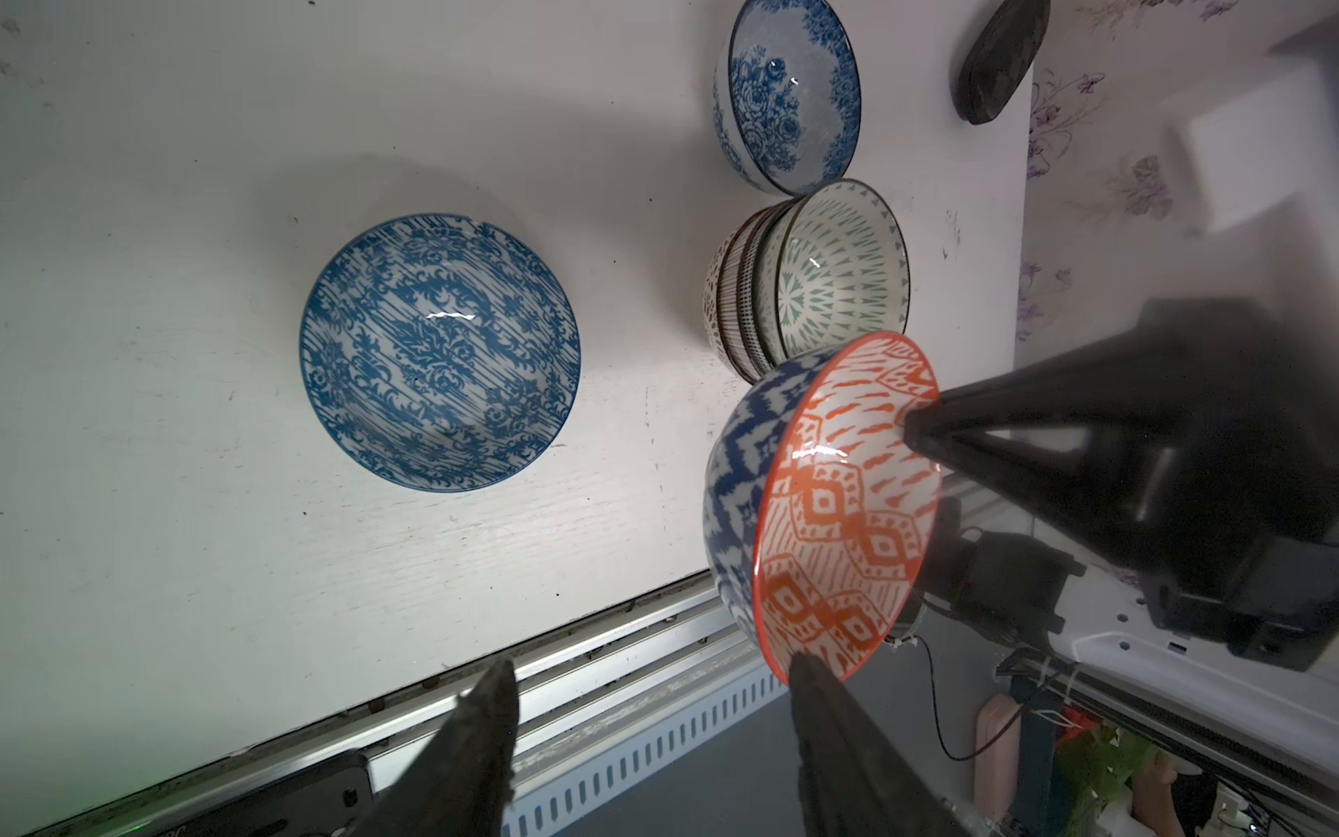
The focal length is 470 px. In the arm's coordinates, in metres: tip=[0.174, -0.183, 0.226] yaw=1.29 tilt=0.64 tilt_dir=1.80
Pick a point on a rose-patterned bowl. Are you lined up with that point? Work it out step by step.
Rose-patterned bowl: at (793, 95)
Going straight down, the gripper lands at: (480, 473)
Offset right in the picture ~ 0.241 m
Offset up in the picture ~ 0.221 m
Picture right, in the arm's axes = (cos(yaw), sin(yaw)) = (cos(1.29), sin(1.29)) = (0.277, 0.961)
Picture up, in the arm's axes = (-sin(yaw), cos(yaw)) = (-0.961, 0.277)
Move = offset right * picture right + offset up * picture up = 0.241 * (0.277, 0.961) + 0.221 * (-0.961, 0.277) = (-0.146, 0.293) m
New position = tip + move = (0.174, -0.183) + (-0.146, 0.293) = (0.028, 0.110) m
Distance to move = sqrt((-0.146)**2 + 0.293**2) = 0.327 m
Lined up (within 0.02 m)? 0.327 >= 0.02, so no
